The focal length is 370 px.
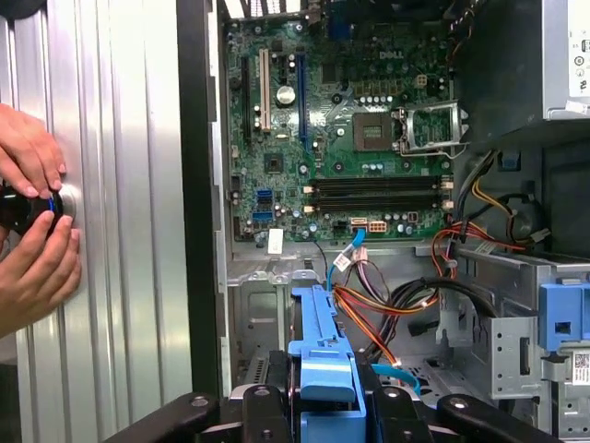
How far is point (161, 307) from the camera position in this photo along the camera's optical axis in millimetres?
434

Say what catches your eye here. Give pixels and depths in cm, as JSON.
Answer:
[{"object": "small black round knob", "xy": [23, 208], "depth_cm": 38.1}]

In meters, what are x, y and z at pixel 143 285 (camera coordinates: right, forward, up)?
(-0.181, 0.433, -0.070)

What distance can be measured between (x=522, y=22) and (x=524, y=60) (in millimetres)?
30

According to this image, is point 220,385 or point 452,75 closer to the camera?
point 220,385

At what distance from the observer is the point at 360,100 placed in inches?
15.54

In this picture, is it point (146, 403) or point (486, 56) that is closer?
point (486, 56)

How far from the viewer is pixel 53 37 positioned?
0.422 m

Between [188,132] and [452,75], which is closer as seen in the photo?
[188,132]

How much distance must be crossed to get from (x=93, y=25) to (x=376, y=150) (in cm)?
36.0

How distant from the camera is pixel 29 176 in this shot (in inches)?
14.98

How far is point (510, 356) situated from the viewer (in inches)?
10.40

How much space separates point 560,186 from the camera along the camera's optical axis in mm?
383

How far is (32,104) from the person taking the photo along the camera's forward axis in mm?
425

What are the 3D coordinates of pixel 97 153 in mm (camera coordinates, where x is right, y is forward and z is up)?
(-234, 427, 86)

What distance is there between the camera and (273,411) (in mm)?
96

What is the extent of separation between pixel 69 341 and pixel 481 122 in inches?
20.44

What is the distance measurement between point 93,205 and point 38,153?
7.7cm
